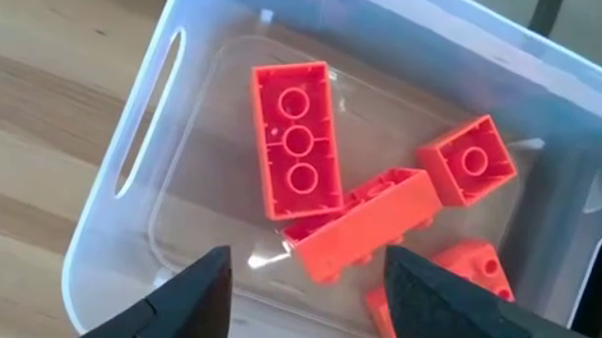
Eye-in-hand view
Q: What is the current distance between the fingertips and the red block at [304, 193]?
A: approx 6.9 cm
